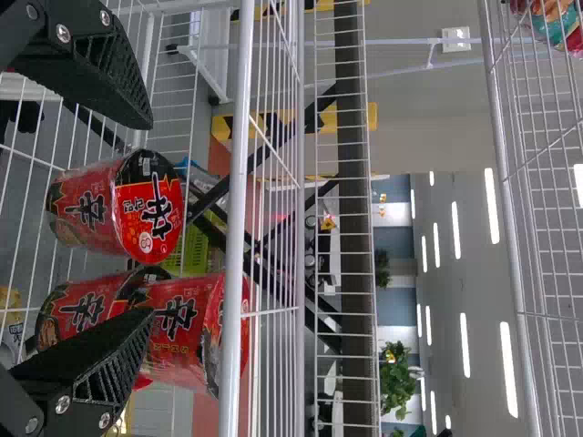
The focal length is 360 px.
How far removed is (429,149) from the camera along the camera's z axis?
6.278 feet

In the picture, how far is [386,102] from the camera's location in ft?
5.312

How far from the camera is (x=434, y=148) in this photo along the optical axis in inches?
74.80

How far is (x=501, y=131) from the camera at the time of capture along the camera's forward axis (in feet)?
1.574

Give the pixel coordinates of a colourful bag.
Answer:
[556, 22]

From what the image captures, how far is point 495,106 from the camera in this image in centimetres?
49.1
